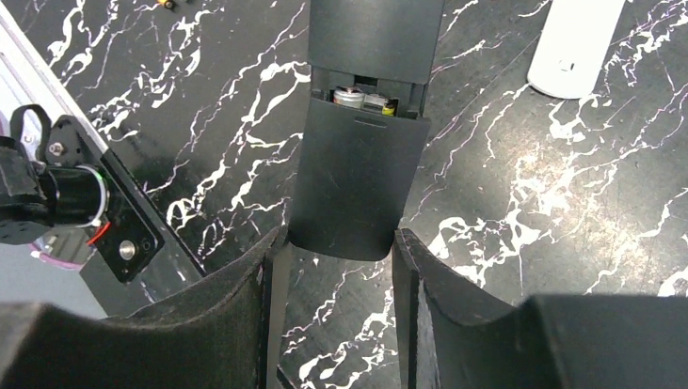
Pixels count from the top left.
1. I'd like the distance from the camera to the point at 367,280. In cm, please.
I'd say 34.9 centimeters.
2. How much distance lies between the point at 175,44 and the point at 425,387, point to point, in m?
0.437 meters
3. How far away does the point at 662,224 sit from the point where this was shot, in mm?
About 272 millimeters.
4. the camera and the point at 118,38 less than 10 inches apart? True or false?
false
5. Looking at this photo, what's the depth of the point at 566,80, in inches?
I'd estimate 10.9 inches.
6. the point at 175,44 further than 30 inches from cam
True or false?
false
